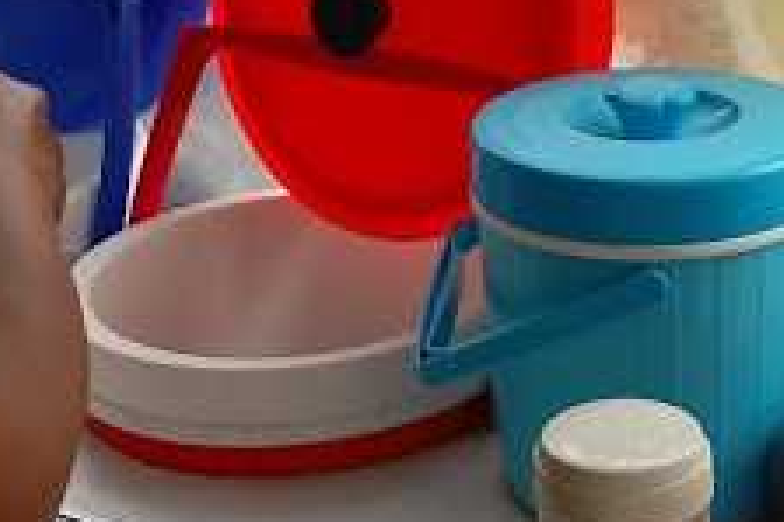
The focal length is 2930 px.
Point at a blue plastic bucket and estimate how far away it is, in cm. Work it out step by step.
Position in the image: (645, 261)
Edge pixels: (502, 446), (778, 85)
Apparent size = √((778 - 502)² + (446 - 85)²) = 454 px
Physical size ≈ 23.5 cm
Distance = focal length × physical size / apparent size = 2930 × 23.5 / 454 = 151.7 cm
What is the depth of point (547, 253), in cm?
151.6
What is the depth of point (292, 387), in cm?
162.6
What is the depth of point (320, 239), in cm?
183.3
